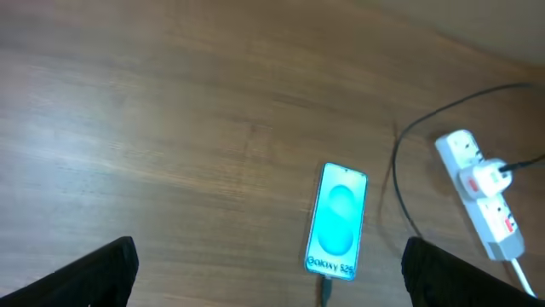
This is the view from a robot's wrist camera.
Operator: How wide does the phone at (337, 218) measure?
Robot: Best guess: 72mm.
